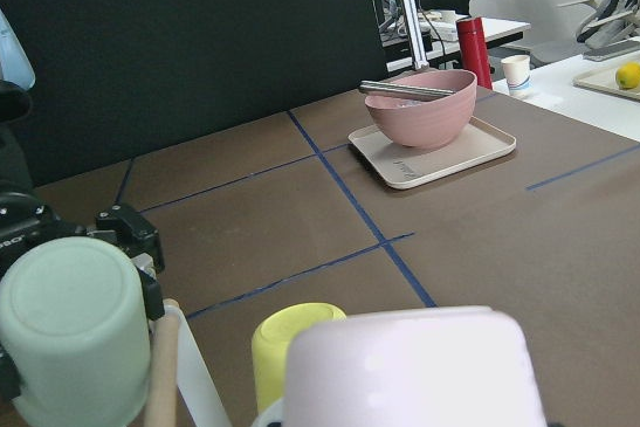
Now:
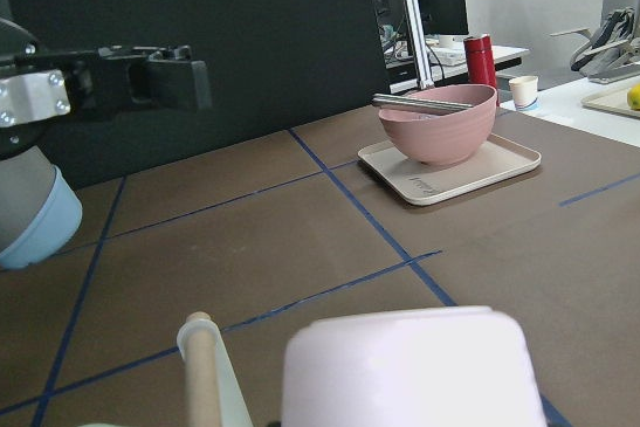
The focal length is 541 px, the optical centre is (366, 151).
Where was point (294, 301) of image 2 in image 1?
[278, 279]
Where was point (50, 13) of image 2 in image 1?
[55, 4]
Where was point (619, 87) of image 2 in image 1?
[610, 65]
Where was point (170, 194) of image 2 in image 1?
[173, 176]
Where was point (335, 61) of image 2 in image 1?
[331, 43]
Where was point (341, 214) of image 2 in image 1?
[327, 197]
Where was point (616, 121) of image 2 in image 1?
[603, 100]
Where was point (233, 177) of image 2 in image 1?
[232, 159]
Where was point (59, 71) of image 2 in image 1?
moved
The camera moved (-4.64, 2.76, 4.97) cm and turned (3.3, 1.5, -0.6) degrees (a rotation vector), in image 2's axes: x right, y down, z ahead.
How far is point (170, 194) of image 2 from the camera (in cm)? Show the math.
Same point in image 1: (173, 176)
Lens distortion: small
With the camera's turn undone = (173, 176) rotated by (-3.3, -1.5, 0.6) degrees = (156, 206)
Parallax in x = 156 − 170 = -14 px
Pixels from centre = 156 − 366 = -210 px
Depth = (focal length × move right − pixels from centre × move ahead) / parallax = (541 × (-4.64) − (-210) × 4.97) / (-14) = (-2510.24 − (-1043.7)) / (-14) = -1466.54 / (-14) = 104.8 cm
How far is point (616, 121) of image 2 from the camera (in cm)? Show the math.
Same point in image 1: (603, 100)
Lens distortion: small
With the camera's turn undone = (603, 100) rotated by (-3.3, -1.5, 0.6) degrees = (586, 134)
Parallax in x = 586 − 616 = -30 px
Pixels from centre = 586 − 366 = 220 px
Depth = (focal length × move right − pixels from centre × move ahead) / parallax = (541 × (-4.64) − 220 × 4.97) / (-30) = (-2510.24 − 1093.4) / (-30) = -3603.64 / (-30) = 120.1 cm
